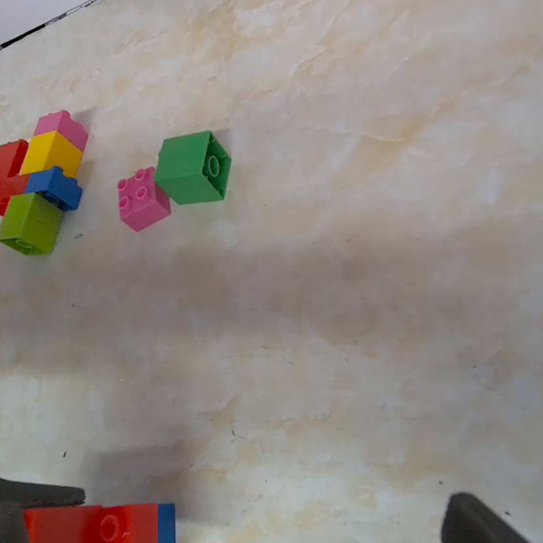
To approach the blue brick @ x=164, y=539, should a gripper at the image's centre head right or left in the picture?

Left.

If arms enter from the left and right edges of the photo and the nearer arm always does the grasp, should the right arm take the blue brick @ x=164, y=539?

No.

